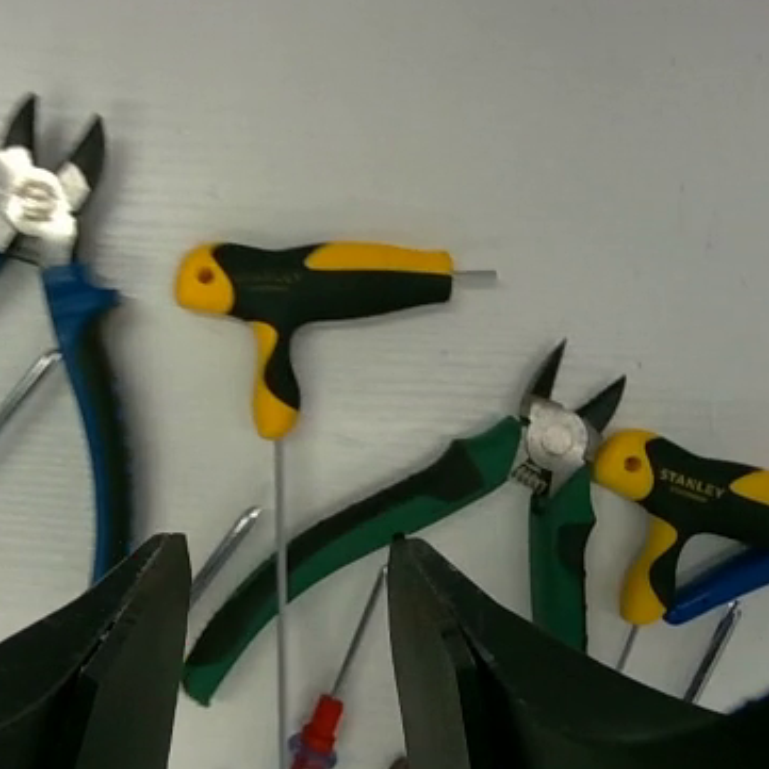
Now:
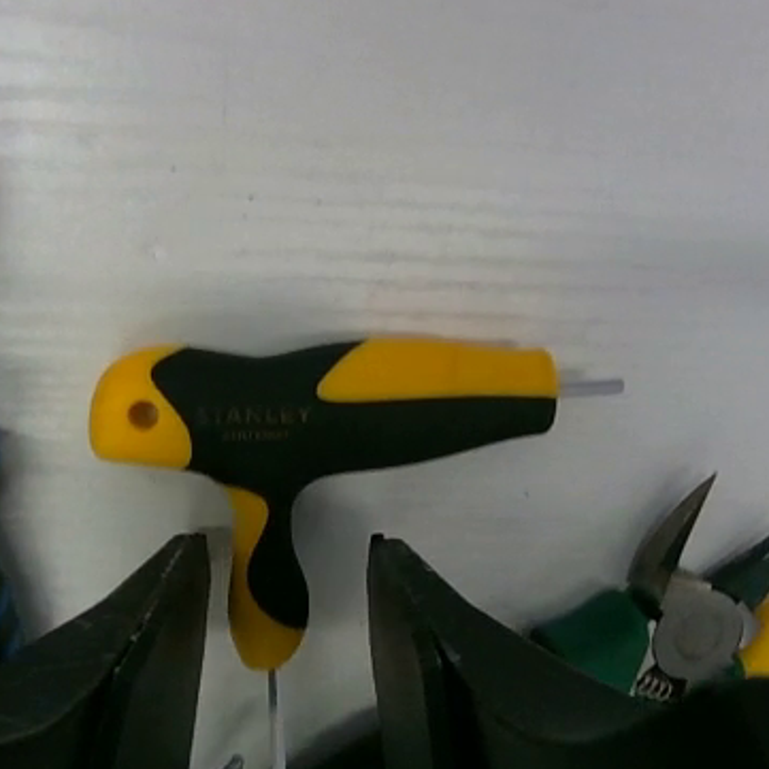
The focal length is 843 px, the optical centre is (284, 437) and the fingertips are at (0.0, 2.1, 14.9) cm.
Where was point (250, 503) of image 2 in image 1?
[266, 331]
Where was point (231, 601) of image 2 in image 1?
[253, 394]
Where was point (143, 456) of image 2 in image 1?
[205, 302]
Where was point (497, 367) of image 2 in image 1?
[415, 257]
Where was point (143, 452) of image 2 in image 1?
[205, 299]
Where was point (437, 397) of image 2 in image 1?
[375, 269]
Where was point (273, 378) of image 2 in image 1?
[281, 260]
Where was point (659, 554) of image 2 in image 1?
[531, 388]
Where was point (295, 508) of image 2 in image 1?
[293, 339]
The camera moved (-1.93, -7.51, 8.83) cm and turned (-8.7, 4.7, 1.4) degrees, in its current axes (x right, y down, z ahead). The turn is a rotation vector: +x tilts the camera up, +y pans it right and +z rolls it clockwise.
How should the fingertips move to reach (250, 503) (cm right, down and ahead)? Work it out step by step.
In image 1: (266, 331)
Lens distortion: small
Without the rotation = (266, 331) rotated by (8.7, -4.7, -1.4) degrees = (190, 198)
Shift in y = 198 − 503 = -305 px
Pixels from centre = 198 − 437 = -239 px
Depth = (focal length × move down − pixels from centre × move ahead) ÷ shift = (843 × (-7.51) − (-239) × 8.83) ÷ (-305) = (-6330.93 − (-2110.37)) ÷ (-305) = -4220.56 ÷ (-305) = 13.8 cm
Right of the camera = (x − centre x) × depth ÷ focal length = (250 − 284) × 13.8 ÷ 843 = -0.6 cm
Down from the camera = (y − centre y) × depth ÷ focal length = (503 − 437) × 13.8 ÷ 843 = 1.1 cm
Offset = (right, down, depth) − fingertips = (-0.6, 1.1, 13.8) − (0.0, 2.1, 14.9) = (-0.6, -1.0, -1.1) cm
Between the fingers? maybe
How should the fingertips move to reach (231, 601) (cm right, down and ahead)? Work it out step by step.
In image 1: (253, 394)
Lens distortion: small
Without the rotation = (253, 394) rotated by (8.7, -4.7, -1.4) degrees = (179, 265)
Shift in y = 265 − 601 = -336 px
Pixels from centre = 265 − 437 = -172 px
Depth = (focal length × move down − pixels from centre × move ahead) ÷ shift = (843 × (-7.51) − (-172) × 8.83) ÷ (-336) = (-6330.93 − (-1518.76)) ÷ (-336) = -4812.17 ÷ (-336) = 14.3 cm
Right of the camera = (x − centre x) × depth ÷ focal length = (231 − 284) × 14.3 ÷ 843 = -0.9 cm
Down from the camera = (y − centre y) × depth ÷ focal length = (601 − 437) × 14.3 ÷ 843 = 2.8 cm
Offset = (right, down, depth) − fingertips = (-0.9, 2.8, 14.3) − (0.0, 2.1, 14.9) = (-0.9, 0.7, -0.6) cm
Between the fingers? yes
